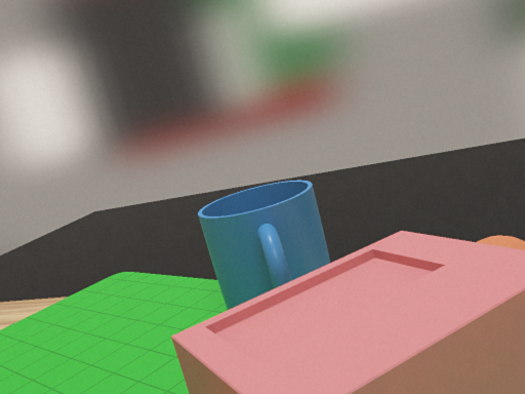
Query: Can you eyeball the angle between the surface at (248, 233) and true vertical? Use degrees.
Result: 0
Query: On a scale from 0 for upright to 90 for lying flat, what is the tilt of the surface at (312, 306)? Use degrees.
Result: 90
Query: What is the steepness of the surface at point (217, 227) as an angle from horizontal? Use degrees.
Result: 90
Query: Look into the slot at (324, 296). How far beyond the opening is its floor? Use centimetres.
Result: 0.4
